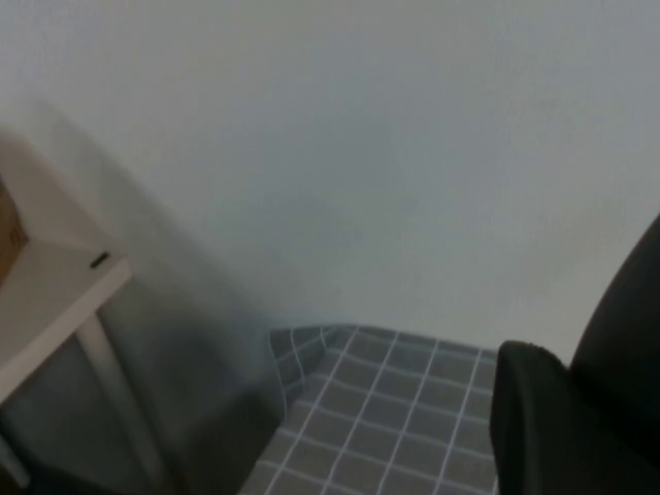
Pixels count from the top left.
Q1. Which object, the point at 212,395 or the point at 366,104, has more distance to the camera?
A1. the point at 212,395

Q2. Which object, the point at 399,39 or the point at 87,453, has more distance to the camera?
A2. the point at 87,453

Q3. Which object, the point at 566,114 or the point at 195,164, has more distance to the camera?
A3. the point at 195,164

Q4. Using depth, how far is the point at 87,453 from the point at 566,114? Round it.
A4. about 94 cm

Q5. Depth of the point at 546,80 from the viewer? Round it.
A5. about 48 cm

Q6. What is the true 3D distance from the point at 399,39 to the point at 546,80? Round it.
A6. about 12 cm

